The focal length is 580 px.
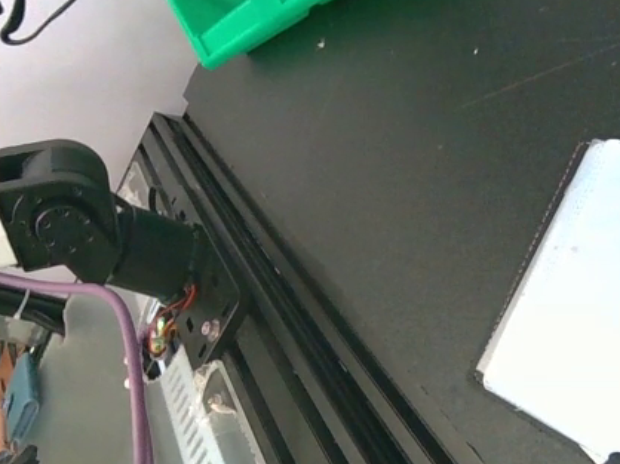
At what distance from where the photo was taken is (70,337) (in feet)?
2.293

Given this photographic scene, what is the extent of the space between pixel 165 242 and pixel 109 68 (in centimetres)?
33.7

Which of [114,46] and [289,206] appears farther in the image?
[114,46]

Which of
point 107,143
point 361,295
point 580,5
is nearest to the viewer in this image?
point 580,5

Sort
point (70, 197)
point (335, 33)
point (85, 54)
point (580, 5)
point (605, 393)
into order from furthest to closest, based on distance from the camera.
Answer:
point (85, 54)
point (335, 33)
point (70, 197)
point (580, 5)
point (605, 393)

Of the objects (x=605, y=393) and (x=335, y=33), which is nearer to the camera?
(x=605, y=393)

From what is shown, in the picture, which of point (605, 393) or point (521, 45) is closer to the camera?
point (605, 393)

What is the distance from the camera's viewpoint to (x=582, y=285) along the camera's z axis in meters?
0.191

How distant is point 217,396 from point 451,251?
19.1cm

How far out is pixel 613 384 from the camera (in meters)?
0.173

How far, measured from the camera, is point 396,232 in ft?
0.955

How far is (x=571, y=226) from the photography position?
20.1 cm

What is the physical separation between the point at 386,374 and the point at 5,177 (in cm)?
27.3

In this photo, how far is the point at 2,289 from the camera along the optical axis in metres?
0.715

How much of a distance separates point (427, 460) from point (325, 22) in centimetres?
31.5

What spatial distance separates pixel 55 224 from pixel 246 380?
15.3 centimetres

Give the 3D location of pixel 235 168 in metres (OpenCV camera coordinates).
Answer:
(-0.061, -0.051, 0.476)

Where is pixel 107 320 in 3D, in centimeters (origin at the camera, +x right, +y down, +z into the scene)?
(-21.2, 9.3, 59.9)

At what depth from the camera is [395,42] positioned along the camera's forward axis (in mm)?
349

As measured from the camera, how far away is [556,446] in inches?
7.44

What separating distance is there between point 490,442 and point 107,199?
0.275 m

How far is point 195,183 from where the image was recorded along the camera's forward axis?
20.15 inches

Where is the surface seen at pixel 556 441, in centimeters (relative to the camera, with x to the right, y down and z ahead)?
(8.3, 7.0, 19.0)
